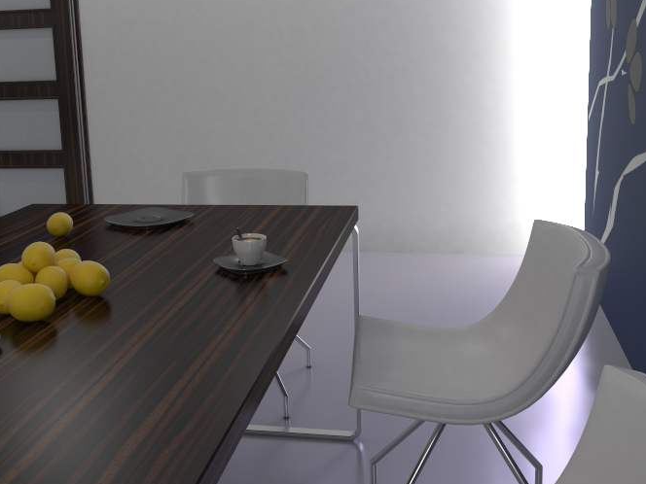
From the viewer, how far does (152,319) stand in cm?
169

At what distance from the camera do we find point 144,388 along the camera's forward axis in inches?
53.5

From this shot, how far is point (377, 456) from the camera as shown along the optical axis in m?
2.56

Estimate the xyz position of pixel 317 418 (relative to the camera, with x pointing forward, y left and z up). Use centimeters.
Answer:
(306, 2, -61)

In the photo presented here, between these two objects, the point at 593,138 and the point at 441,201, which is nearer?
the point at 593,138

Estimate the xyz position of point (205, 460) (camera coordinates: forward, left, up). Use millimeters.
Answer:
(1132, 153, -284)

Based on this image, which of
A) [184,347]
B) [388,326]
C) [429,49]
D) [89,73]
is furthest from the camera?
[89,73]

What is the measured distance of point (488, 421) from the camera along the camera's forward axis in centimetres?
202

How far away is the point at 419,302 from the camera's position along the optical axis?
4304 millimetres

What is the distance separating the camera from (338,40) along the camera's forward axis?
500 centimetres

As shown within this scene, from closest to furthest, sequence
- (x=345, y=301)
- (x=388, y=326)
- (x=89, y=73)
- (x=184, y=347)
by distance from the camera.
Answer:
(x=184, y=347) < (x=388, y=326) < (x=345, y=301) < (x=89, y=73)

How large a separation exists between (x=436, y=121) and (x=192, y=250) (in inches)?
121

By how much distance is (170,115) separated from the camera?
5.27 meters

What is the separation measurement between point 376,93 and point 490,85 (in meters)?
0.65

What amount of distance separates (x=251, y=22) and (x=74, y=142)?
1.40 meters

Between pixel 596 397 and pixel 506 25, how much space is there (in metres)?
3.80

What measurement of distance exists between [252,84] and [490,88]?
4.57 ft

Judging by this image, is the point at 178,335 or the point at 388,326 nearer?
the point at 178,335

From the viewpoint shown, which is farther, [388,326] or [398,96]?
[398,96]

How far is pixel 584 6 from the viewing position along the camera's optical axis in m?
4.76

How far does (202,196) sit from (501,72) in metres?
2.26

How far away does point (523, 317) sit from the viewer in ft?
7.70

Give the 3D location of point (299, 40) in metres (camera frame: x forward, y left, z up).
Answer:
(5.04, 0.14, 1.19)
